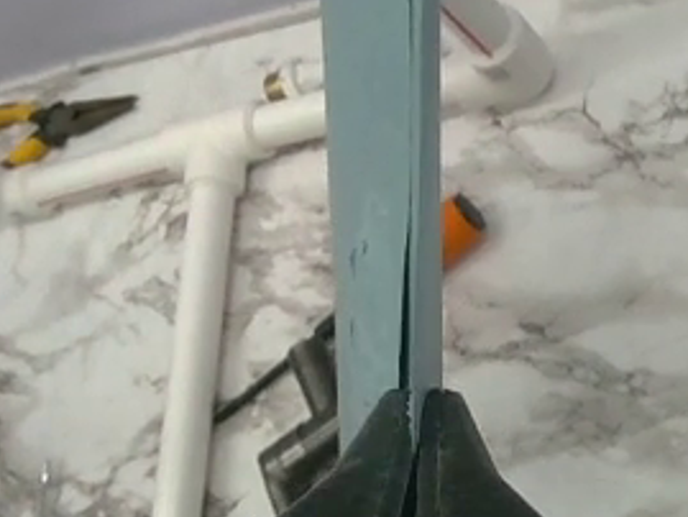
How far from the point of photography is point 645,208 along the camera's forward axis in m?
0.448

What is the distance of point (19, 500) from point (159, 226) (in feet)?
0.609

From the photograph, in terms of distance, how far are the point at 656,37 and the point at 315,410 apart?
9.64 inches

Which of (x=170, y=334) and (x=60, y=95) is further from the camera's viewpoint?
(x=60, y=95)

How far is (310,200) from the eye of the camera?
566 millimetres

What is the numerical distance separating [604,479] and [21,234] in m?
0.451

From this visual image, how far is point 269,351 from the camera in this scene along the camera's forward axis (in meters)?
0.550

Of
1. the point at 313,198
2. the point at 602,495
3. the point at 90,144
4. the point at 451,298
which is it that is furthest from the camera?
the point at 90,144

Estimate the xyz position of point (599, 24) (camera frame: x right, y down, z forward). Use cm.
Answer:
(12.8, -11.7, 49.3)

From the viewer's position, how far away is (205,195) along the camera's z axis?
57.6 centimetres

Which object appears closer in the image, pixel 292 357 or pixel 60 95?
pixel 292 357

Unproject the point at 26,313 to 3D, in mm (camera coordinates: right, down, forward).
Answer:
(-204, 36, 680)

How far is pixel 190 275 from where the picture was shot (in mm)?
563

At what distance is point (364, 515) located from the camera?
0.094 metres

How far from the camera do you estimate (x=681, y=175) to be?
44.2cm

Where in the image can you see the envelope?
(384, 98)

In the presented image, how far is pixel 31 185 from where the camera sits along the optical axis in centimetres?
67.2

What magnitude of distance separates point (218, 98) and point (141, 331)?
0.151m
